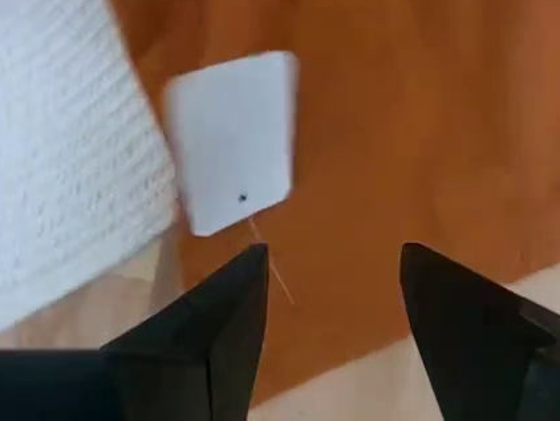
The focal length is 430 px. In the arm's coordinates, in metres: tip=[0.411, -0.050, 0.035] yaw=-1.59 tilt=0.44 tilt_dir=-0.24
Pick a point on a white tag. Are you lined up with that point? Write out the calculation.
White tag: at (230, 100)
Where the gripper would land: (315, 246)
Gap right in the image ≈ -0.029 m
Gap up in the image ≈ 0.046 m
Image right, in the arm's axes = (cos(yaw), sin(yaw)) = (cos(-1.59), sin(-1.59)) = (-0.019, -1.000)
Image up, in the arm's axes = (-sin(yaw), cos(yaw)) = (1.000, -0.019)
Move = gap right × image right + gap up × image up = -0.029 × (-0.019, -1.000) + 0.046 × (1.000, -0.019) = (0.047, 0.028) m
New position = tip + move = (0.411, -0.050) + (0.047, 0.028) = (0.458, -0.022) m
Length of the move = √(0.047² + 0.028²) = 0.055 m
Lined up (within 0.02 m)? 0.055 ≥ 0.02, so no
